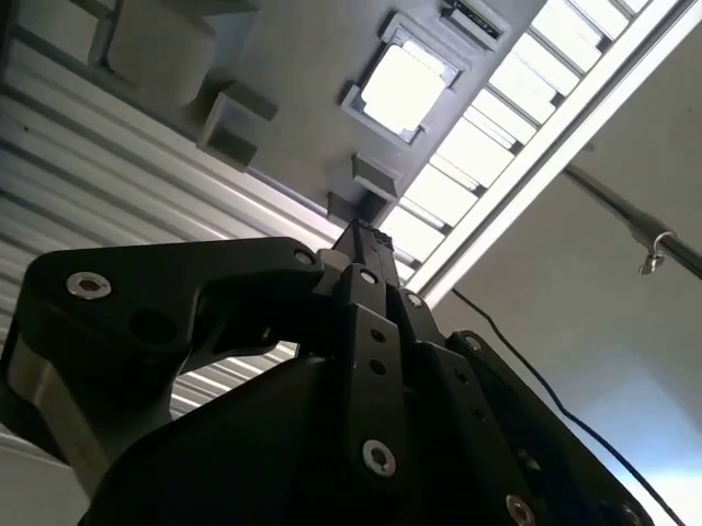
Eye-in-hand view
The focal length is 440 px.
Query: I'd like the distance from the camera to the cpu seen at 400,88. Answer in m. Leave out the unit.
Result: 0.269
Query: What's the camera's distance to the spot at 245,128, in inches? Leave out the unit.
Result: 11.6
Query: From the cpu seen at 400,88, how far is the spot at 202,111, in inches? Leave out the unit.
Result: 5.3
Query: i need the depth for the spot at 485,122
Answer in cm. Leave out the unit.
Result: 30.3
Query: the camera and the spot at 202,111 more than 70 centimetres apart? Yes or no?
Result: no
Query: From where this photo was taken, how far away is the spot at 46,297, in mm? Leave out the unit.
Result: 64
